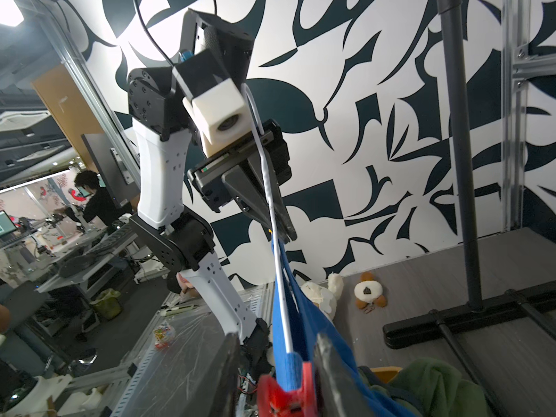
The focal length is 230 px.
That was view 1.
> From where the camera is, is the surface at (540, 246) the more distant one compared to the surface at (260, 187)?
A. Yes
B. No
A
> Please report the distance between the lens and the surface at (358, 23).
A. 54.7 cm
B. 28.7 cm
A
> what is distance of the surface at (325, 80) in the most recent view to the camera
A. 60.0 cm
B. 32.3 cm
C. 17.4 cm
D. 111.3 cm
A
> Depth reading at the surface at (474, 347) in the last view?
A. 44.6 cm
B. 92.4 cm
A
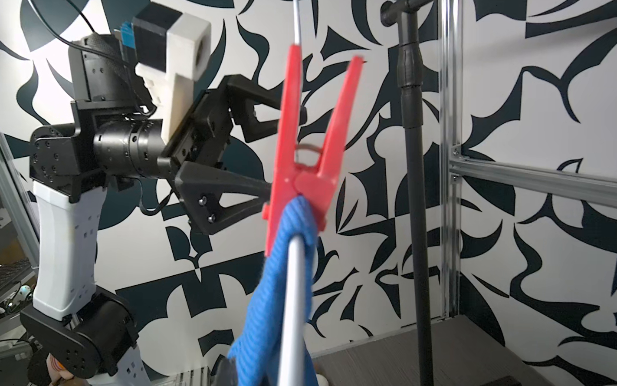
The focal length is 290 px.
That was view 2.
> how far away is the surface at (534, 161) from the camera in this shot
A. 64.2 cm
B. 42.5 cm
A
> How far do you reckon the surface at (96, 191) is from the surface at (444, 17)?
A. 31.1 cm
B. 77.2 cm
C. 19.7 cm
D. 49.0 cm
B
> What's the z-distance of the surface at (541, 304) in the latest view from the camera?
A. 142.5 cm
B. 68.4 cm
B
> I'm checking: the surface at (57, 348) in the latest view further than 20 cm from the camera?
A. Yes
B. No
A
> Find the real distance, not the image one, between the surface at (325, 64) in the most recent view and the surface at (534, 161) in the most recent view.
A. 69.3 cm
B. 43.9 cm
B
